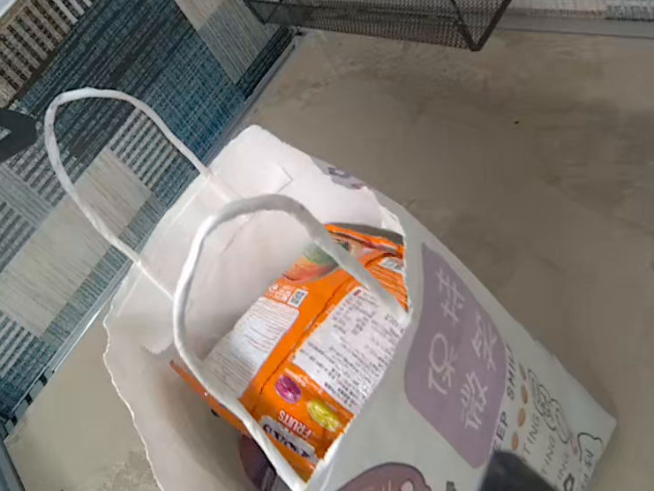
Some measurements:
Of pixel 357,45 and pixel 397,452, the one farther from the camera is pixel 357,45.
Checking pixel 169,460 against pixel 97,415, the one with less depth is pixel 169,460.
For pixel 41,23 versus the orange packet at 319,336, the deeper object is pixel 41,23.
